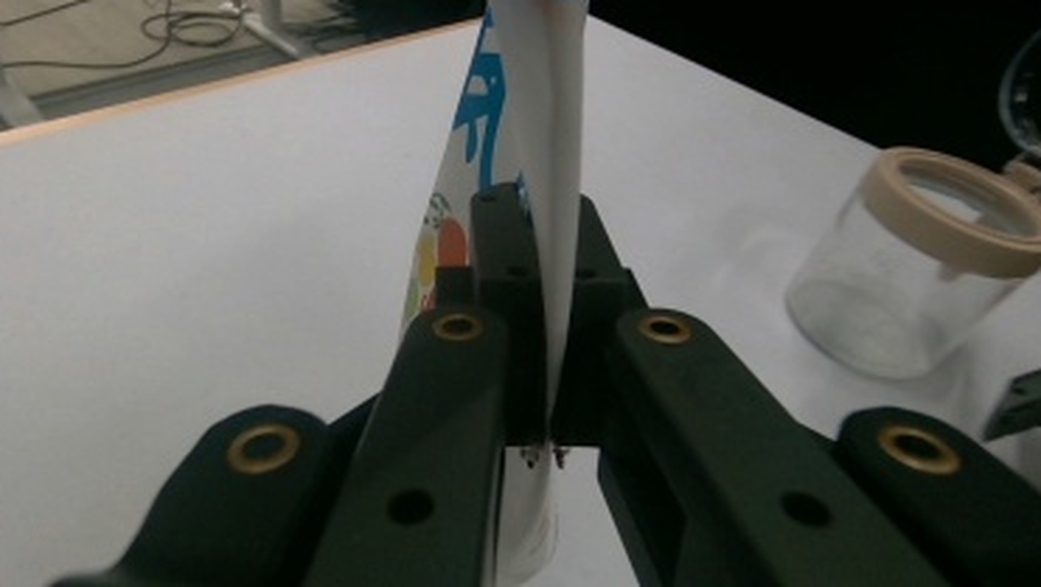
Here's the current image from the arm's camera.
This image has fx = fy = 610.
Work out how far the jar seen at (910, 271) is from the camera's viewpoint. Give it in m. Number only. 0.273
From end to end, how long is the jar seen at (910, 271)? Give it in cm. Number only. 11.8
